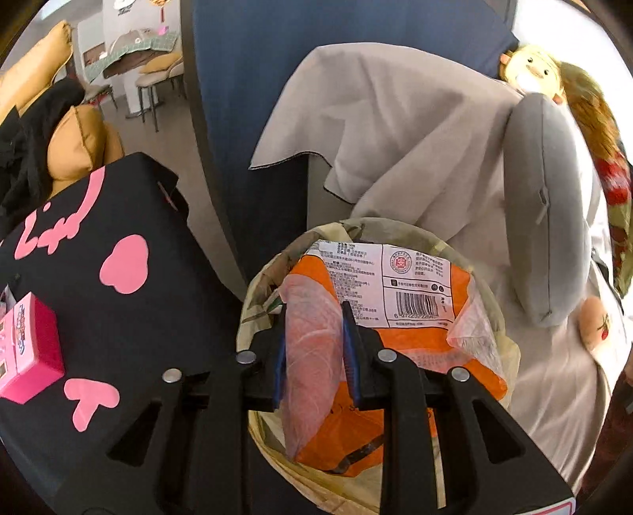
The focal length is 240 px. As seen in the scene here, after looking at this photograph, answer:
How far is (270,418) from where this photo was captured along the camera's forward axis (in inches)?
4.58

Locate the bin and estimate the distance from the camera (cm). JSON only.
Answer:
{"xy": [495, 317], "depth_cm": 16.8}

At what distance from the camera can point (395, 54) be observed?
18.7cm

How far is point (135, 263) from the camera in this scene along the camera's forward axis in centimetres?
19.0

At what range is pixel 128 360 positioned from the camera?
0.443 feet

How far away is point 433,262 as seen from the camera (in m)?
0.15

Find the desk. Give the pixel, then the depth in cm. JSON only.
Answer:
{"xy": [119, 317], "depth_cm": 15.4}

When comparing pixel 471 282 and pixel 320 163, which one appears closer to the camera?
pixel 471 282

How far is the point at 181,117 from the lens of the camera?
5.389 ft

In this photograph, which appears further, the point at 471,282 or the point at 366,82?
the point at 366,82

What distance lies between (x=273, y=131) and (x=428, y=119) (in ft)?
0.80

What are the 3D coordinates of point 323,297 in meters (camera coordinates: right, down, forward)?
(0.004, 0.020, 0.107)

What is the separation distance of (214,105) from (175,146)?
1425 mm

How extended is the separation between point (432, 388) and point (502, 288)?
27.3 centimetres

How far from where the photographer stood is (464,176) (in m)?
0.19

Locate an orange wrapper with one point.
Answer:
(415, 341)

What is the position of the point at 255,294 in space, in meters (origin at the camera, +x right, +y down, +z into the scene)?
(-0.043, 0.030, 0.173)

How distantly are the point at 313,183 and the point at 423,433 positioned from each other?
0.42 metres

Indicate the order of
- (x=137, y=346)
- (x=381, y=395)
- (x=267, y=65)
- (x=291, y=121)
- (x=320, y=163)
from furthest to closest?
(x=320, y=163)
(x=291, y=121)
(x=267, y=65)
(x=137, y=346)
(x=381, y=395)

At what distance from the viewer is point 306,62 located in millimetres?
268
